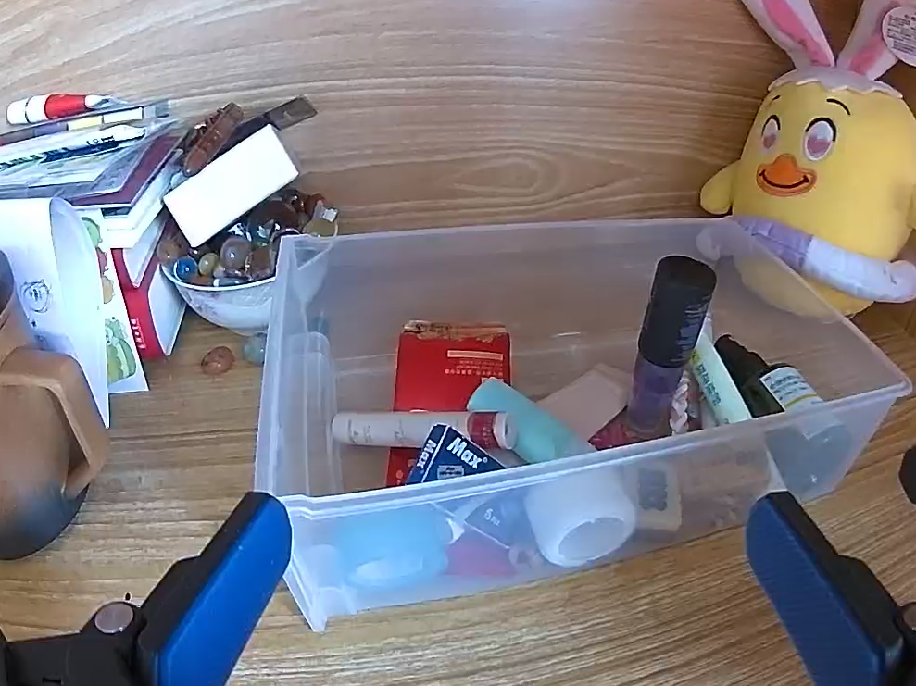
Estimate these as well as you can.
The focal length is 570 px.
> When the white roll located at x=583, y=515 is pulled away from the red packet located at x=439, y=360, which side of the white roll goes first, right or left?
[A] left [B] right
[B]
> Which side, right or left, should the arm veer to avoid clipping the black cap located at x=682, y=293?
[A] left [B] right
[A]
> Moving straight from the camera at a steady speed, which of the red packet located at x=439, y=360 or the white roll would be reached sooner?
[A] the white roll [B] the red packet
[A]
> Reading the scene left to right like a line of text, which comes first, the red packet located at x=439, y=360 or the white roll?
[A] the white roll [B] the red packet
[B]
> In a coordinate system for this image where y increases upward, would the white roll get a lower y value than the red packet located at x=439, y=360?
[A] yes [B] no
[A]
